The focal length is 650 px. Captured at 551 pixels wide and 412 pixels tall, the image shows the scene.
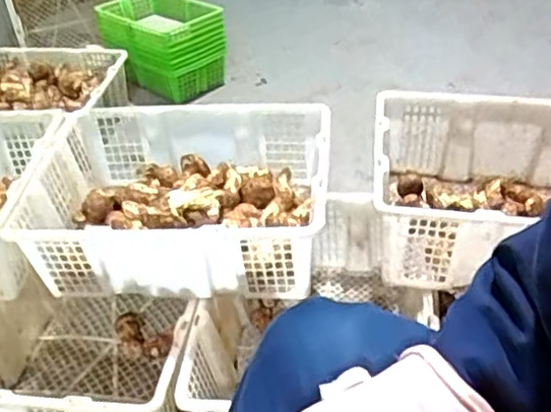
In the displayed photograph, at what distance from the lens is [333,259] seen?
1302 mm

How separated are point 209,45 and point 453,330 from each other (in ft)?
5.288

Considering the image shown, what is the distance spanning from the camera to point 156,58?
2.039 m

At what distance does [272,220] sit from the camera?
3.534 ft

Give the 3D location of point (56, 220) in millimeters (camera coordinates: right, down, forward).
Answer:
(-382, 26, 1153)

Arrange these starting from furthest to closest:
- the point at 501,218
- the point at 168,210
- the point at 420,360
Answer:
the point at 168,210, the point at 501,218, the point at 420,360

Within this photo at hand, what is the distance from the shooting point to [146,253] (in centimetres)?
98.0

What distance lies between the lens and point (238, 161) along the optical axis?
1275mm

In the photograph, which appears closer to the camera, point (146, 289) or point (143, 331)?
point (146, 289)

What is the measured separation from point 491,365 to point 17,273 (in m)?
0.882

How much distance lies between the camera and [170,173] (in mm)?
1244

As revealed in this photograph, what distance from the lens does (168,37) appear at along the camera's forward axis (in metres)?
1.765

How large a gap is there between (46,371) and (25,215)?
298mm

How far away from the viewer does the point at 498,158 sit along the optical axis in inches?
47.86

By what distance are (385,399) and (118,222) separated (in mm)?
813

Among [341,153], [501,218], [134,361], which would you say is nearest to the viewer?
[501,218]

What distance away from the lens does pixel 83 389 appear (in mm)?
1137

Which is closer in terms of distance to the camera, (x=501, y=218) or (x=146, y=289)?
(x=501, y=218)

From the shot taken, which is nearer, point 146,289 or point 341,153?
point 146,289

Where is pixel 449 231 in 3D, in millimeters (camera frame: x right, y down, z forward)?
(247, 37, 923)

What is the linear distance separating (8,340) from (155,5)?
1.343 metres

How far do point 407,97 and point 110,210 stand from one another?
0.563 meters

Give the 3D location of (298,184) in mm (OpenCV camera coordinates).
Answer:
(44, -42, 1249)
